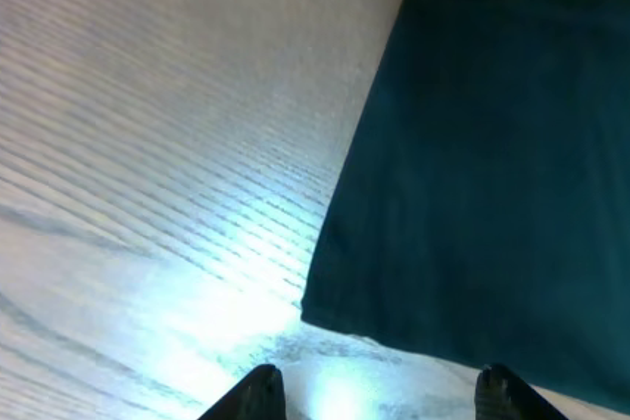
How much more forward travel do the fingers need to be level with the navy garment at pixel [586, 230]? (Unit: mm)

approx. 150 mm

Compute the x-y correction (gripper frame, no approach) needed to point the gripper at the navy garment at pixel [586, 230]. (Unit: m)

right 0.107 m / down 0.042 m

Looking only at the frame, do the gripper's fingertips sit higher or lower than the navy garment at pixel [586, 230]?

lower

